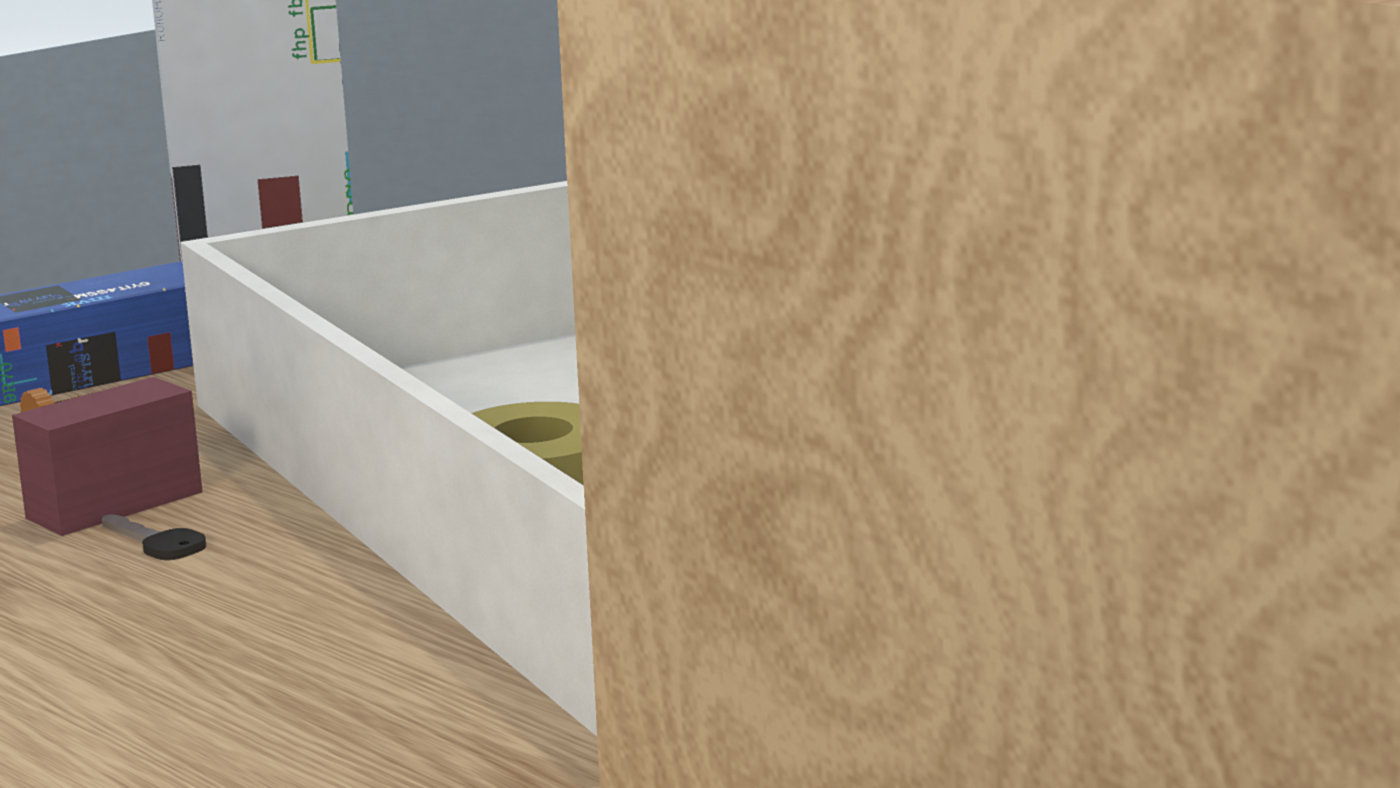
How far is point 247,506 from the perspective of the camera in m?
0.948

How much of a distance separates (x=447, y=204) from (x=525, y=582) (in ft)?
1.183

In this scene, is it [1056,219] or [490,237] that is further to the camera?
[490,237]

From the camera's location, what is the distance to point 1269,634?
0.452m

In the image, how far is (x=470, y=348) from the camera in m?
1.120

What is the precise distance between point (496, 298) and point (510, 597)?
1.160ft

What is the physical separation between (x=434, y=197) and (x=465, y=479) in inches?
139.86

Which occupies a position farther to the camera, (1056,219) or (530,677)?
(530,677)

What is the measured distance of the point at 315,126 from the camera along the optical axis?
118.6cm

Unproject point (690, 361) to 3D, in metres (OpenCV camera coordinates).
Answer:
(-0.002, -0.008, 0.575)

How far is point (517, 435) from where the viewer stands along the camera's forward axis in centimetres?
97.2

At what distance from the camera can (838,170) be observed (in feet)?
1.697

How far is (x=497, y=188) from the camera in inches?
171.69

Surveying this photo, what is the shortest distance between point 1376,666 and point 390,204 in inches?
154.18

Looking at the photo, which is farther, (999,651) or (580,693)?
(580,693)

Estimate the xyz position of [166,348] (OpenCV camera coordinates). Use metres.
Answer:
(-0.247, -0.021, 1.118)

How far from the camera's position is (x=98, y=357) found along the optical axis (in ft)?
3.609
